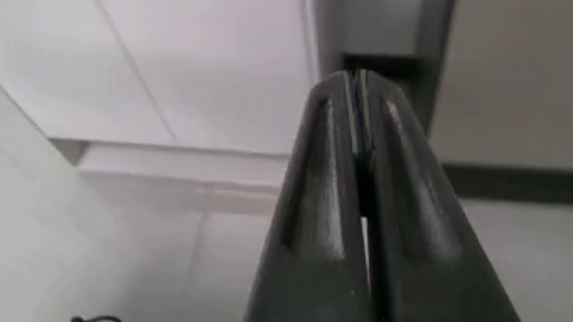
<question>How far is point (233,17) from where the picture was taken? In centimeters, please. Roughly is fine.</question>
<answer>81cm</answer>
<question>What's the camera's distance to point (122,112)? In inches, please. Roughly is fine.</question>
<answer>45in</answer>
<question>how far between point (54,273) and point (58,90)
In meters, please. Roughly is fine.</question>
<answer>0.36m</answer>
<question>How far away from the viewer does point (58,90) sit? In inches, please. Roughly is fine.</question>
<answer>44in</answer>
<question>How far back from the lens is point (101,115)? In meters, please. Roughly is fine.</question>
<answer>1.18m</answer>
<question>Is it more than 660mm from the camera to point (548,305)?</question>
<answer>yes</answer>
